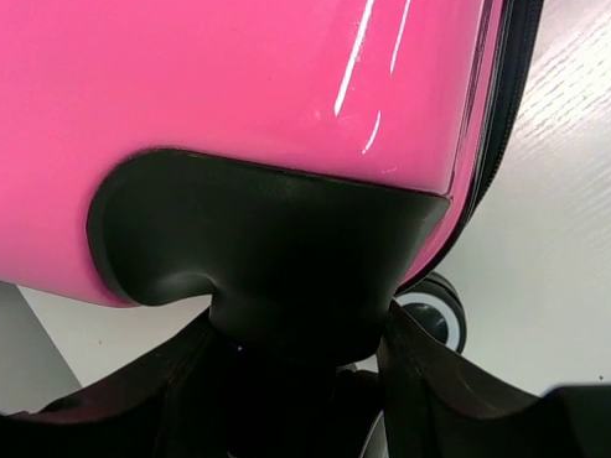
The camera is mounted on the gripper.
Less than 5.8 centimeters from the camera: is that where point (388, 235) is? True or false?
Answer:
false
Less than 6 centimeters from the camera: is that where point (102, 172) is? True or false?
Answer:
false
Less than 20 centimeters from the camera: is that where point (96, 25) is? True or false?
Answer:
true
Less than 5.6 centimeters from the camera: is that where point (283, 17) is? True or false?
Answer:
false
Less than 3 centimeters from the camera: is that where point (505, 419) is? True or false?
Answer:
false
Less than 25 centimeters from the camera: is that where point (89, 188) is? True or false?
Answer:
true
